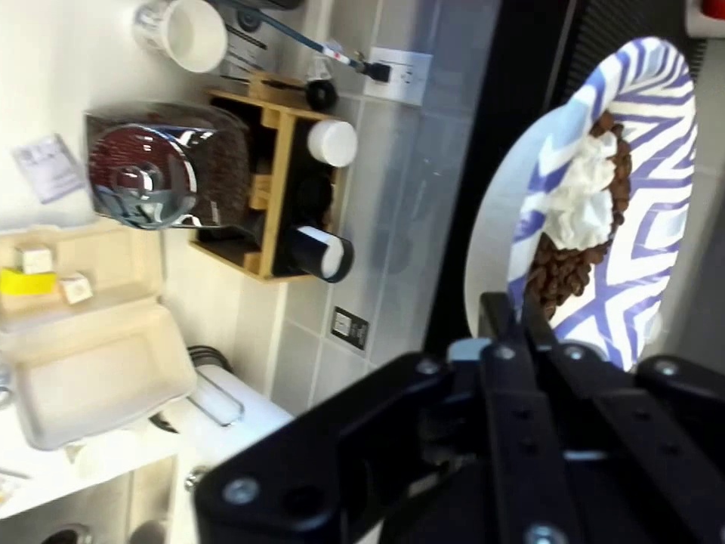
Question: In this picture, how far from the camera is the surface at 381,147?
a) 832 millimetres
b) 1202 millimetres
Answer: a

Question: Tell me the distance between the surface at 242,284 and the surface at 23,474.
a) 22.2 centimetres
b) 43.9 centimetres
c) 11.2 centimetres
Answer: b

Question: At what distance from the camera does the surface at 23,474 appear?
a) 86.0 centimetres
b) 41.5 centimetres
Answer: a

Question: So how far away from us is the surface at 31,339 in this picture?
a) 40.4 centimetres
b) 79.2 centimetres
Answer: b

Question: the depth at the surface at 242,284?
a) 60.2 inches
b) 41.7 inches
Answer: b

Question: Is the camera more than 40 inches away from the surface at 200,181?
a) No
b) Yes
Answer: a

